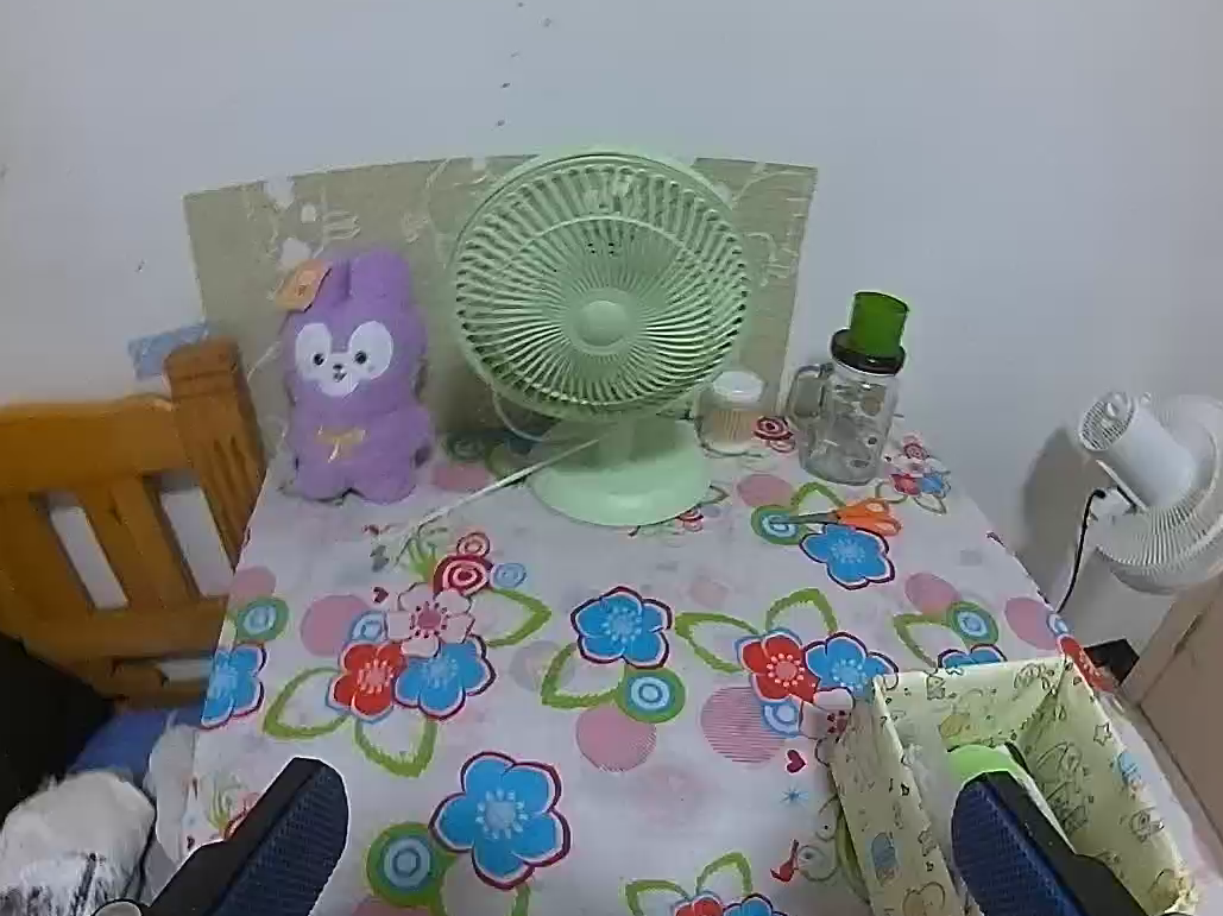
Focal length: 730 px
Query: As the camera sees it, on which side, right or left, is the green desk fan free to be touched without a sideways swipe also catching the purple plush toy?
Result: right
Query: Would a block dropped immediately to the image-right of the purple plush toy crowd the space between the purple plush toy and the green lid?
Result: yes
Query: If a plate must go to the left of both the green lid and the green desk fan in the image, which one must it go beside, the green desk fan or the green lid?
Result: the green desk fan
